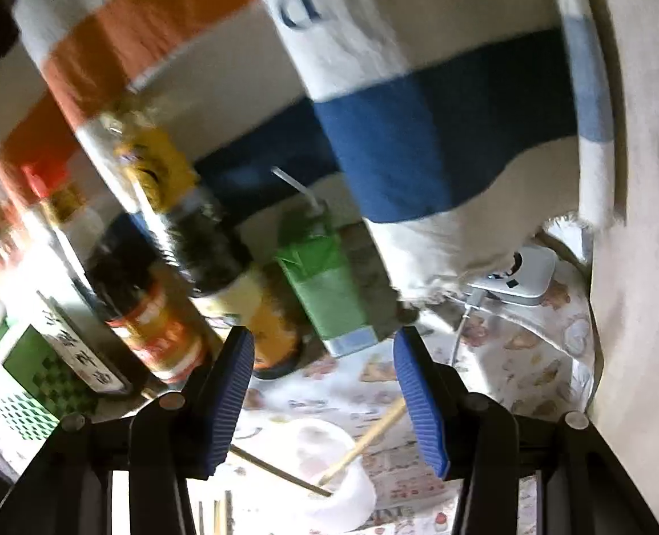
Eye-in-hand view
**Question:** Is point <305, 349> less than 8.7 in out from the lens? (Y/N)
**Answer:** N

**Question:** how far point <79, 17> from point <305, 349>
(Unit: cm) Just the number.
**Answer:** 32.3

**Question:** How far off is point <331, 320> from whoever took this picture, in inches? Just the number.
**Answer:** 10.4

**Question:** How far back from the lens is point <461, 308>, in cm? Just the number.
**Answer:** 27.1

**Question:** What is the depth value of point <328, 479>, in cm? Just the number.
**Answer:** 26.6

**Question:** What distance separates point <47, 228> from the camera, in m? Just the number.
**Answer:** 0.245

